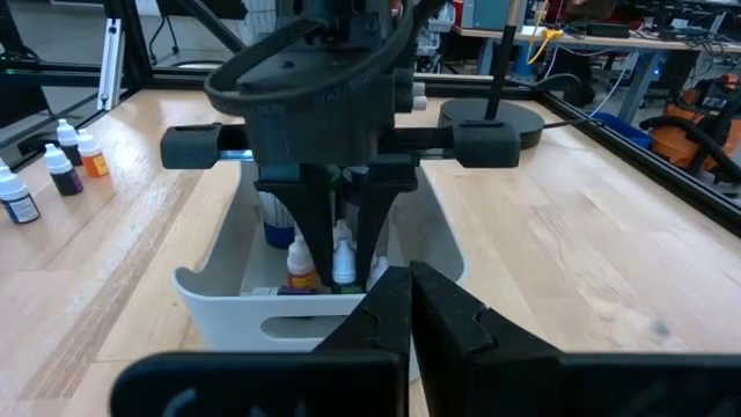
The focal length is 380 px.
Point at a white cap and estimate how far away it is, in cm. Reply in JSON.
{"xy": [343, 261], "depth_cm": 21.2}
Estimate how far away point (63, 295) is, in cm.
25.4
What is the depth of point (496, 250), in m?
0.326
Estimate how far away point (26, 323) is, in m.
0.234
